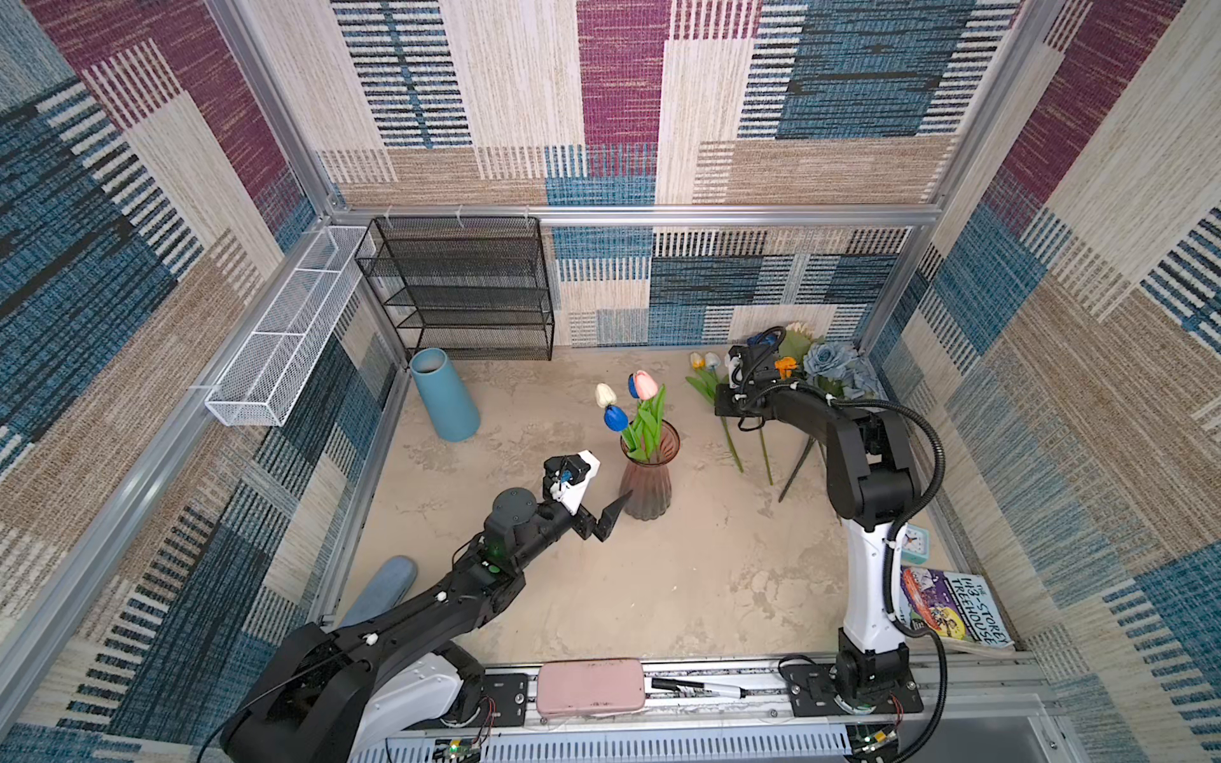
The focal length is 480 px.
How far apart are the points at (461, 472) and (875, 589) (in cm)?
77.2
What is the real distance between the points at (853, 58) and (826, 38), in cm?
6.1
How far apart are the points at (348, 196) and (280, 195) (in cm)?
13.0
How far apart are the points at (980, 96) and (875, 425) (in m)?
0.665
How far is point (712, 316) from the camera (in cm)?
122.9
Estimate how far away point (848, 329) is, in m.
1.263
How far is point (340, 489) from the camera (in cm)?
98.6
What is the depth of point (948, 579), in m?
0.851
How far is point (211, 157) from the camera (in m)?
0.688
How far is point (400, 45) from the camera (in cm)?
75.0
